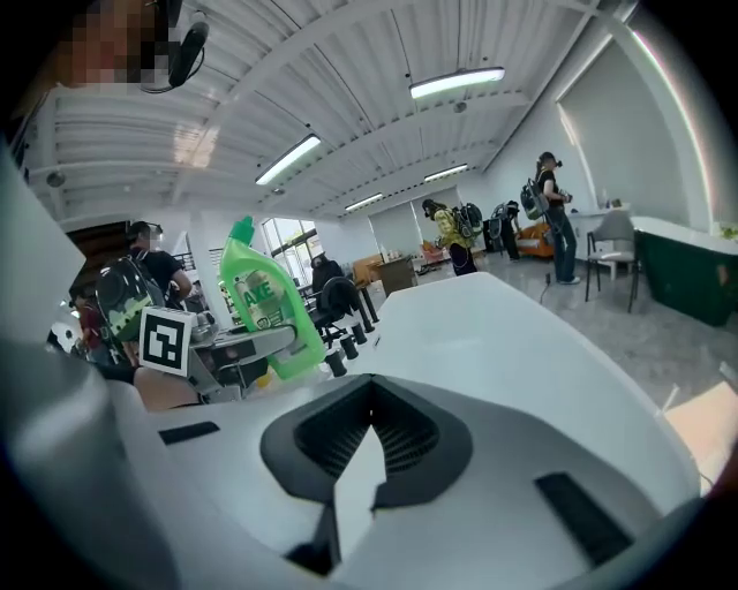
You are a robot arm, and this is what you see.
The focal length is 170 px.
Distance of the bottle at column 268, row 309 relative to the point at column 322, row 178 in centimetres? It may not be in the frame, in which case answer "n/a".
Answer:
~404 cm.
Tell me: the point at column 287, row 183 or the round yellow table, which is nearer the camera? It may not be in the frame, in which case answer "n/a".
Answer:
n/a
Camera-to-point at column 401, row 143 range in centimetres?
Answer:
~272 cm.
